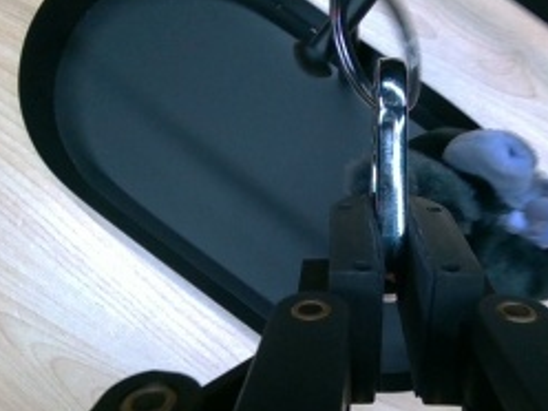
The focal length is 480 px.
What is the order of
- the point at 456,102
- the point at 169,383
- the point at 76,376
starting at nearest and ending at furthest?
the point at 169,383
the point at 456,102
the point at 76,376

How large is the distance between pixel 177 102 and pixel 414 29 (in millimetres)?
145

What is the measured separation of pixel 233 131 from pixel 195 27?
6.6 cm

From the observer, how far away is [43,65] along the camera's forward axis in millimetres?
299

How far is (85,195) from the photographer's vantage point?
29.9 centimetres

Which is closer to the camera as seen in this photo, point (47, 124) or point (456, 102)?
point (456, 102)

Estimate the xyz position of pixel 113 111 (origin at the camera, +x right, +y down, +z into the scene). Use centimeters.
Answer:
(-9.2, -5.5, 30.0)

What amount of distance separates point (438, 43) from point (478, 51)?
0.078 ft

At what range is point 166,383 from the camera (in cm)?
6.3

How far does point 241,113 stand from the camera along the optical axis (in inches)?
11.26

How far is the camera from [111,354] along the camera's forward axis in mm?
289

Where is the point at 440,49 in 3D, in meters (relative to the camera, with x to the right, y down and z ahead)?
(0.097, -0.091, 0.271)

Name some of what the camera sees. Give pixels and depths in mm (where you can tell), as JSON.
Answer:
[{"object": "key ring", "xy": [365, 38]}, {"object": "black oval tray", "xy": [155, 96], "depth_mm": 296}, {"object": "plush keychain", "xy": [542, 237], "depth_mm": 140}]

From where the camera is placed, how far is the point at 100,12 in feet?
1.000

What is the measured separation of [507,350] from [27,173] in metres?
0.305

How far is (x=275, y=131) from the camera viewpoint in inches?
11.10

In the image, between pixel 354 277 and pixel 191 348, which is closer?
pixel 354 277

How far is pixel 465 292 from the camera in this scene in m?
0.072
